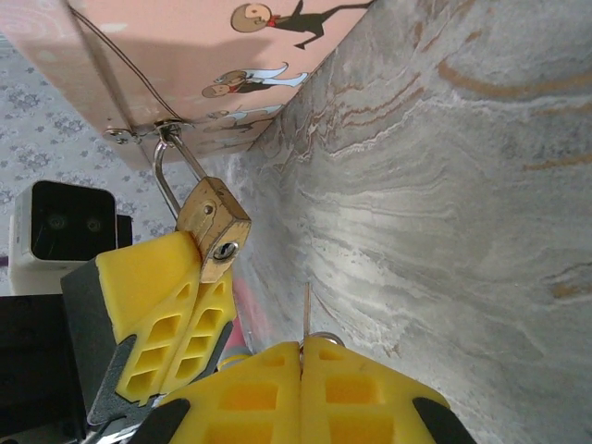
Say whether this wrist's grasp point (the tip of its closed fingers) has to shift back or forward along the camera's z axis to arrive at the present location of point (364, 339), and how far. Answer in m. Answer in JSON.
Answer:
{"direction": "forward", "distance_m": 0.050}

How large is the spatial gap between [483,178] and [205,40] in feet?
0.247

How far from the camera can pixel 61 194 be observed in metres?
0.166

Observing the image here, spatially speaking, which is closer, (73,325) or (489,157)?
(489,157)

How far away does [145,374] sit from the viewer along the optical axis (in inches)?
4.14

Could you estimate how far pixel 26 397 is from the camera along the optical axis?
12.1 cm

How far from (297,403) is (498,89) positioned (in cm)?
6.7

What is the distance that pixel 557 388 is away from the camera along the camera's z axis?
0.066m

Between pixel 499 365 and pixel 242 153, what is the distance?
0.255 m

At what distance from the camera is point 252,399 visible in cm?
7.3

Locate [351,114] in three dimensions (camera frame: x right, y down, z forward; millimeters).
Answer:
(18, -35, 118)

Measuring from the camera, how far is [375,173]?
11.2 cm

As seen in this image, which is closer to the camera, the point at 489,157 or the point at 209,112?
the point at 489,157

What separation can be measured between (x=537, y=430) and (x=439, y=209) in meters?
0.050

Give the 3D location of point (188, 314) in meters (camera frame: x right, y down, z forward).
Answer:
(-0.034, 0.029, 0.113)

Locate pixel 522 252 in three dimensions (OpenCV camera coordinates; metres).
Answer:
(0.042, 0.006, 0.068)

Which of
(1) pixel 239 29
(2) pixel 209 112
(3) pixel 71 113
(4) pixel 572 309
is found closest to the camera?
(4) pixel 572 309

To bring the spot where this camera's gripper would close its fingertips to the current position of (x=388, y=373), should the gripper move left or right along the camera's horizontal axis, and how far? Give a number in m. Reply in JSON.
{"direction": "right", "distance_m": 0.017}

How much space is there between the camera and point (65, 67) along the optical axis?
0.292 ft

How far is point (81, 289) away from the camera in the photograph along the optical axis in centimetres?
11.6

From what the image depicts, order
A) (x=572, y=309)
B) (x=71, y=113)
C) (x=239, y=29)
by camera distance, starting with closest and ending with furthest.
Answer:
1. (x=572, y=309)
2. (x=239, y=29)
3. (x=71, y=113)

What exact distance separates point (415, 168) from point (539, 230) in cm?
3.6

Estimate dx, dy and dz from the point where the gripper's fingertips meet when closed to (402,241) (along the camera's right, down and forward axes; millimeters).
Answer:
(30, -30, 12)

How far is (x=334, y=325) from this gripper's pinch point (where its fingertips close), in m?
0.083

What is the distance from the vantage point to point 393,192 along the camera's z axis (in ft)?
0.342

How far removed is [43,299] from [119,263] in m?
0.056

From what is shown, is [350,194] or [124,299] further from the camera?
[350,194]
